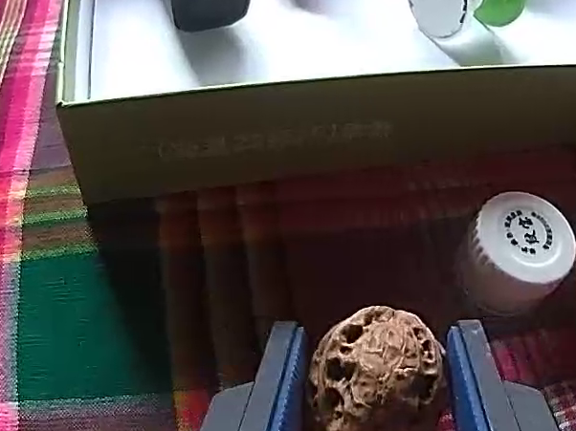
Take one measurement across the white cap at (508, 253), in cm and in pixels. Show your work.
Physical size ≈ 2.5 cm
Opposite edges: (469, 227), (558, 286)
Size in the image = √((558 − 469)² + (286 − 227)²) = 107 px
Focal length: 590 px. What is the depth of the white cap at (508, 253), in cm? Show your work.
Depth = focal length × physical size ÷ size in the image = 590 × 2.5 ÷ 107 = 13.8 cm
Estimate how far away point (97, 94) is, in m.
0.159
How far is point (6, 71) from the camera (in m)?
0.160
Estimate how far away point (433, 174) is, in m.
0.167
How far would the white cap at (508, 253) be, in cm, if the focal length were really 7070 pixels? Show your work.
Depth = focal length × physical size ÷ size in the image = 7070 × 2.5 ÷ 107 = 165.2 cm
